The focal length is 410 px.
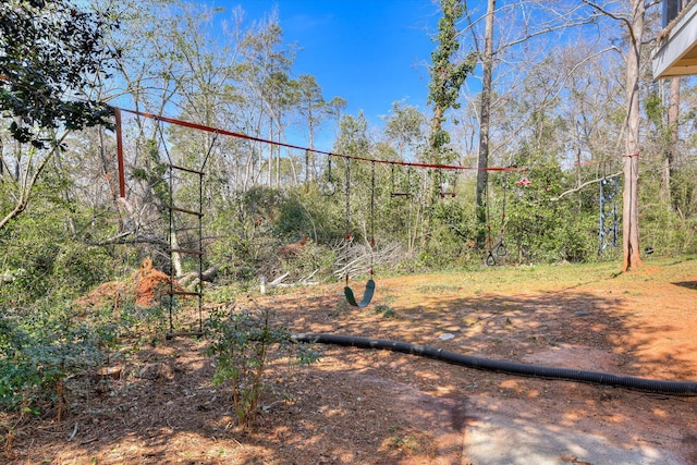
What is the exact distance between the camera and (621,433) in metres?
2.45

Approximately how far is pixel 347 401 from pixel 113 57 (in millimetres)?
3521

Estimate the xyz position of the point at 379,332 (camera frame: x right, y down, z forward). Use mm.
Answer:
(364, 1175, 4832)

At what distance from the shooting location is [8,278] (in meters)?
5.38

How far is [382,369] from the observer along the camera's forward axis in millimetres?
3699

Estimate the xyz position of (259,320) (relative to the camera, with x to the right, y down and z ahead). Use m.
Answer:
(-0.60, 0.60, 2.80)

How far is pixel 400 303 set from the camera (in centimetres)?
650

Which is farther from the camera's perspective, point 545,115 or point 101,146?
point 545,115

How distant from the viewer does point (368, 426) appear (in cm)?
256

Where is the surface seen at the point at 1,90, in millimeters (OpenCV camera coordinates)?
(-1851, -756, 2199)

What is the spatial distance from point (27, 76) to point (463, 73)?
10.9m

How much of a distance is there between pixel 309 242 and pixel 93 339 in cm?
726

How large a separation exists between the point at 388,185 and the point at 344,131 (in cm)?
594

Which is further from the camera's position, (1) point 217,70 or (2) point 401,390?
(1) point 217,70

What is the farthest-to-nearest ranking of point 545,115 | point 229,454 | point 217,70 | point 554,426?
point 545,115 > point 217,70 > point 554,426 > point 229,454

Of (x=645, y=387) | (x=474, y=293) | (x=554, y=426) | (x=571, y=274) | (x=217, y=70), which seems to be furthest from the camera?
(x=217, y=70)

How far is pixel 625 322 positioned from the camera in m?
4.71

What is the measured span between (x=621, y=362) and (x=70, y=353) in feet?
14.0

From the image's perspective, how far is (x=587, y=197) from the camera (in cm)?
1229

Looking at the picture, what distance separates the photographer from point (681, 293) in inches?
235

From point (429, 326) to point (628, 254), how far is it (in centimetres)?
536

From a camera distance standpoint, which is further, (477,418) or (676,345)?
(676,345)

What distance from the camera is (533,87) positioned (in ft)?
52.3
